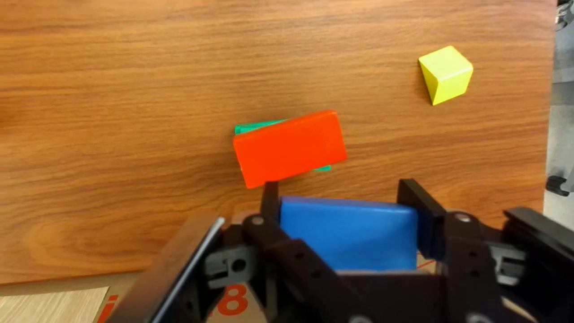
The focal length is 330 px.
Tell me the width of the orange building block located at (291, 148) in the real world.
The span of the orange building block located at (291, 148) from edge to edge is 3.1 cm.
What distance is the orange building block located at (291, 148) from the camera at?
Relative to the camera, the orange building block located at (291, 148) sits at a depth of 18.3 cm.
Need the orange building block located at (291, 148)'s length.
End to end, the orange building block located at (291, 148) spans about 6.0 cm.
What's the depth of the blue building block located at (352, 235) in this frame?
Along the camera's viewing axis, the blue building block located at (352, 235) is 14.1 cm out.
